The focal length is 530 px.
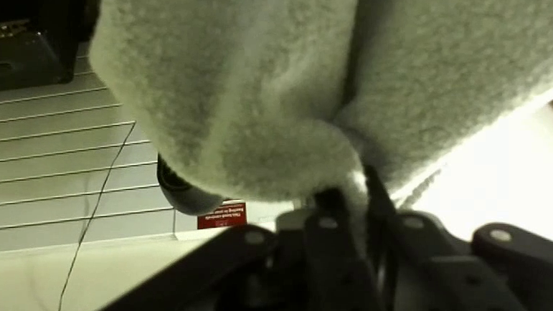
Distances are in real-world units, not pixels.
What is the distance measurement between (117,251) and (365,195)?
126.1 cm

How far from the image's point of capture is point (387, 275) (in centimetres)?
13.4

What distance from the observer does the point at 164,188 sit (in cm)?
110.8

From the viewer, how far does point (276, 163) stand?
14.9cm

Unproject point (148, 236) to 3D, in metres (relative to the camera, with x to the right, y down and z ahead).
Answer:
(-0.319, 0.202, 1.291)

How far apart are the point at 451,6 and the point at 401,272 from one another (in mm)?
71

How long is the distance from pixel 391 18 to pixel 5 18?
1.482m

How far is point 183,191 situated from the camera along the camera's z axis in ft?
3.638

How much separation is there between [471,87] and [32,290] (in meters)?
1.391

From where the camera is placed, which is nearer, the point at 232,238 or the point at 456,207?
the point at 232,238

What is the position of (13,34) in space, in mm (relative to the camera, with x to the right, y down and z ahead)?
(-688, -318, 1337)

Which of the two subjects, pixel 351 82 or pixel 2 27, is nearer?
pixel 351 82

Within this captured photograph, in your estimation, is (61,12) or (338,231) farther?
(61,12)

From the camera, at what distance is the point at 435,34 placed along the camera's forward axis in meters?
0.145

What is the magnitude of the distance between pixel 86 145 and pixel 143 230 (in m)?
0.323

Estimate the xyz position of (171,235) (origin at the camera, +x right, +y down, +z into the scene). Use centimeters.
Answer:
(-25.9, 19.7, 128.7)

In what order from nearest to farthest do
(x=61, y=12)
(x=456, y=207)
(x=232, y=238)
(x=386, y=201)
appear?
(x=232, y=238) → (x=386, y=201) → (x=456, y=207) → (x=61, y=12)

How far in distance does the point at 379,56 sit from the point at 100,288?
1.281m

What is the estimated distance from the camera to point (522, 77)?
0.462 feet

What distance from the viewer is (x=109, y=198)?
1.352 meters

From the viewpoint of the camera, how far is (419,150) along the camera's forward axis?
15.2 centimetres

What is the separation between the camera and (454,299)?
0.312ft

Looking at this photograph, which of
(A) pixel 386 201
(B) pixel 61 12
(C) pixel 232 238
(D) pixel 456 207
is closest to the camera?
(C) pixel 232 238
